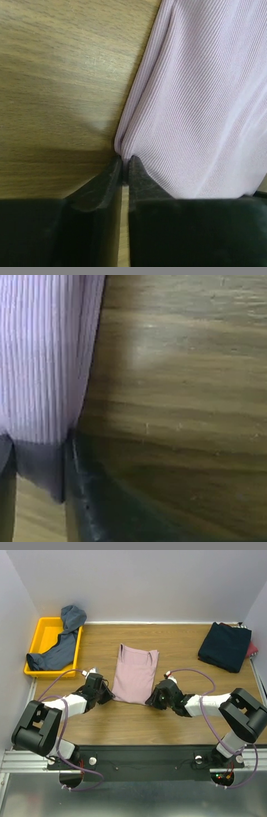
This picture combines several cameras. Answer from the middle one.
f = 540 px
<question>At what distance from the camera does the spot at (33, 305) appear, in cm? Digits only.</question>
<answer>12.4</answer>
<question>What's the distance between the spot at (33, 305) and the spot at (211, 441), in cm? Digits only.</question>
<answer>5.2</answer>
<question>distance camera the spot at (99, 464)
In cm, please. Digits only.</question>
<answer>11.8</answer>
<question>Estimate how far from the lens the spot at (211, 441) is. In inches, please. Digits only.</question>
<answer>5.1</answer>
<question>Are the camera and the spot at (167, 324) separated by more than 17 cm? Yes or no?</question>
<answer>no</answer>
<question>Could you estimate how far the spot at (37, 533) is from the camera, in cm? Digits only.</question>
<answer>17.1</answer>
